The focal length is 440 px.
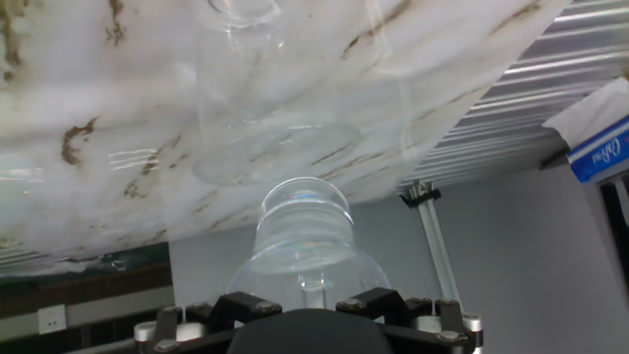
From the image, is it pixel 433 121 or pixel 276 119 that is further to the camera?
pixel 433 121

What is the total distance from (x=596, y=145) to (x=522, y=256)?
0.453 meters

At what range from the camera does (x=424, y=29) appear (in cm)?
29.6

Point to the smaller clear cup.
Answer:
(280, 138)

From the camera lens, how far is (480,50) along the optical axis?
1.131 feet

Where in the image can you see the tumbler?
(306, 236)

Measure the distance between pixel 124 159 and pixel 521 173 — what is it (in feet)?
2.707

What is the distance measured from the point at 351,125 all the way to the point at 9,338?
1.888 meters

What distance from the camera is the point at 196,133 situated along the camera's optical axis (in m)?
0.380

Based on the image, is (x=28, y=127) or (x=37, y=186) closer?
(x=28, y=127)

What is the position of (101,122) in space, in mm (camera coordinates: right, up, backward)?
(-157, 37, -326)

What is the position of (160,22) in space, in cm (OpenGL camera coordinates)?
(-8.2, 7.9, -23.3)

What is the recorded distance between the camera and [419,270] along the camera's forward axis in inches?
35.40

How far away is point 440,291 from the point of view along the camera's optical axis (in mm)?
877

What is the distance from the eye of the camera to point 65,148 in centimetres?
35.6

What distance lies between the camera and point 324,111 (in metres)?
0.394

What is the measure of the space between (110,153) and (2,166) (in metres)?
0.082

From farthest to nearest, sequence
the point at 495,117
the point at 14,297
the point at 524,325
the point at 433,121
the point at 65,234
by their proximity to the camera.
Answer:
the point at 14,297, the point at 524,325, the point at 65,234, the point at 495,117, the point at 433,121

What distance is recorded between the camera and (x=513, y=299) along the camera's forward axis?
91.8 cm
